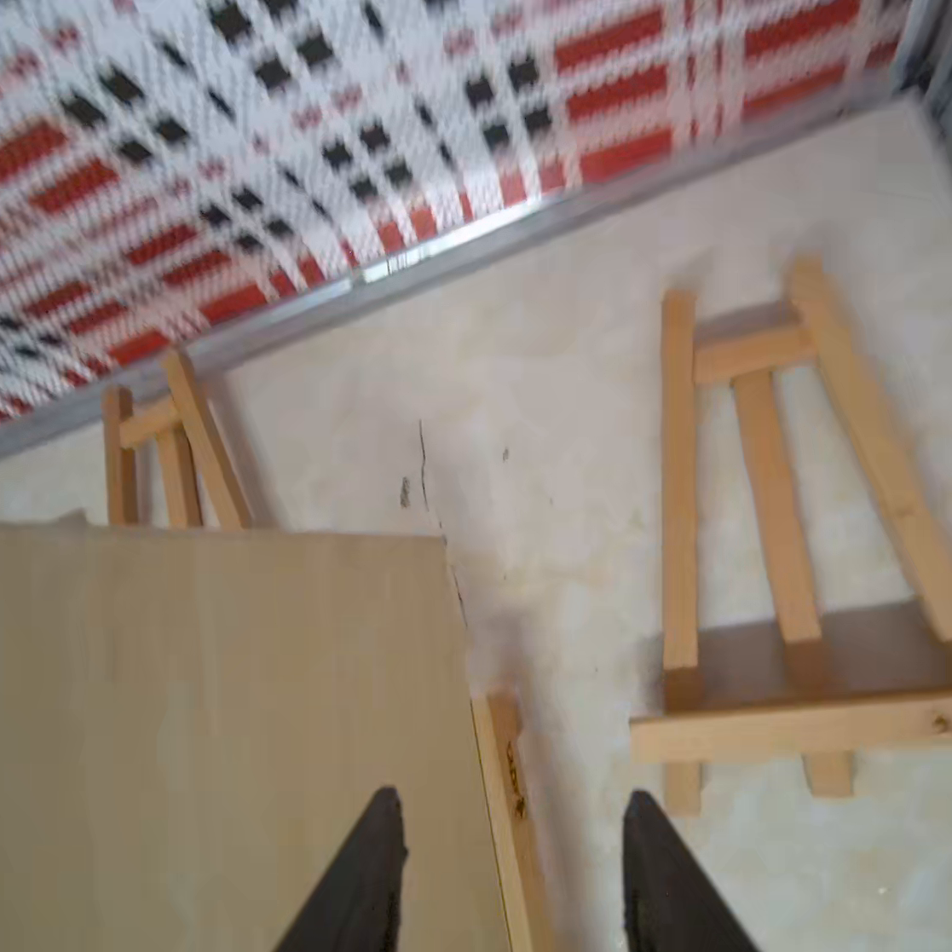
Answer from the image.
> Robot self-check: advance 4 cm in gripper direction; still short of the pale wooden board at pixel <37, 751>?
yes
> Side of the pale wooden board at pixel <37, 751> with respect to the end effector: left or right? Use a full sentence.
The pale wooden board at pixel <37, 751> lies to the gripper's left.
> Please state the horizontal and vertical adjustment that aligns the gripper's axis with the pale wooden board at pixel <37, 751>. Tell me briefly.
Go 15.1 cm to the left and 6.2 cm down.
